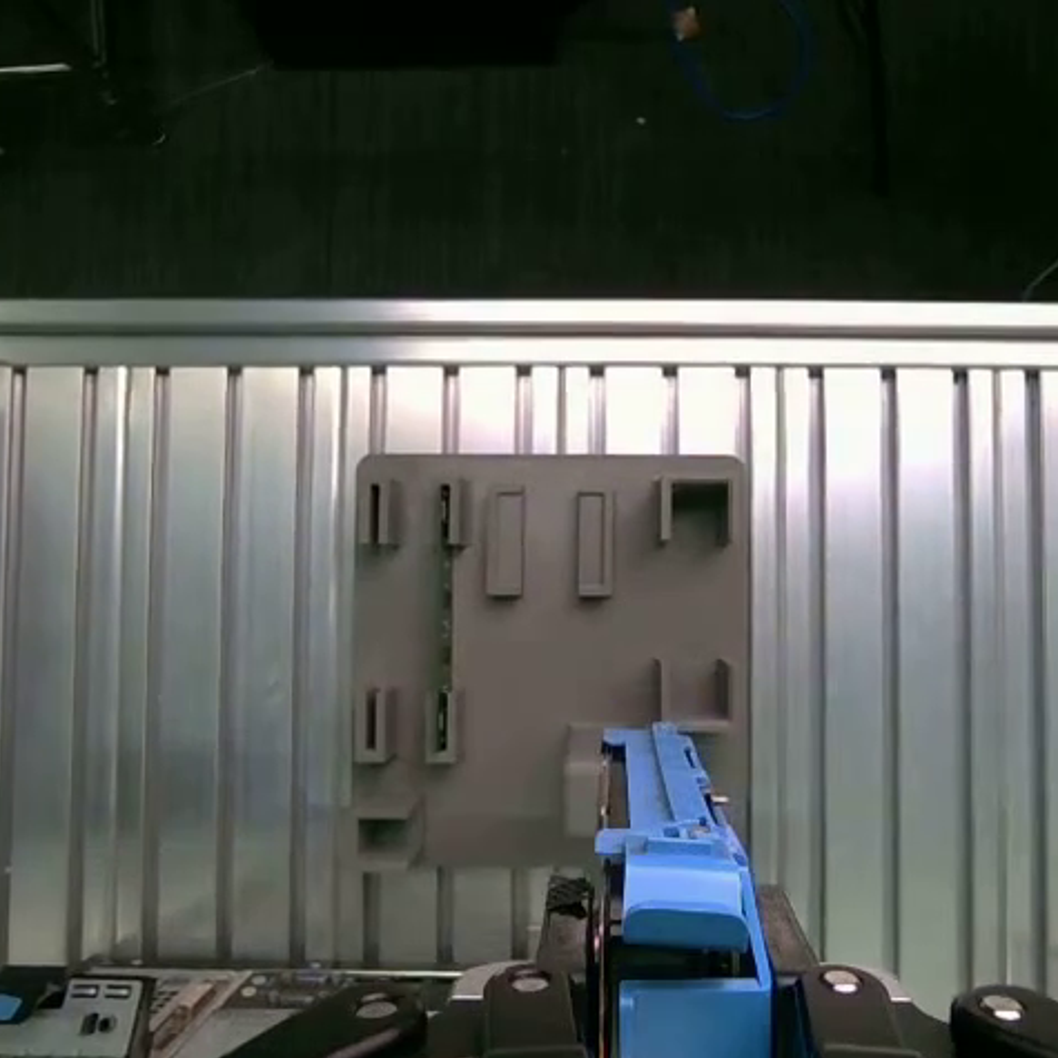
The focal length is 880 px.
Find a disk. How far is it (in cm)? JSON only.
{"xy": [667, 860], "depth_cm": 13.6}
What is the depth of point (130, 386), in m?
0.475
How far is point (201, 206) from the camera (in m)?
1.275
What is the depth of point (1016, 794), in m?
0.471
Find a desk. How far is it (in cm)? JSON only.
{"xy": [1016, 667], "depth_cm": 47.4}
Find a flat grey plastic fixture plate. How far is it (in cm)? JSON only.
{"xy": [549, 580], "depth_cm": 46.3}
